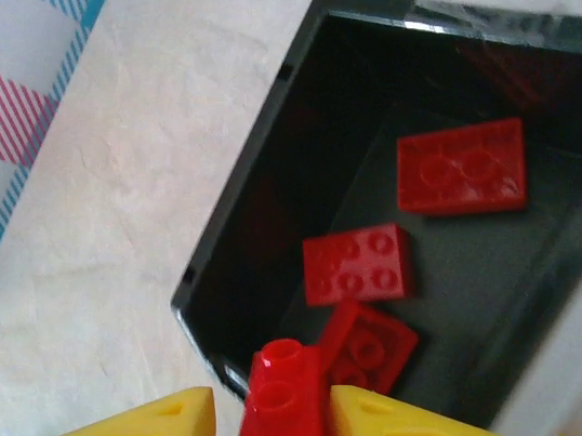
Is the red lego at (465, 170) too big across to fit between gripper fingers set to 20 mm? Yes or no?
Yes

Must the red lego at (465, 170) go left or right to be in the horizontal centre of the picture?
Left

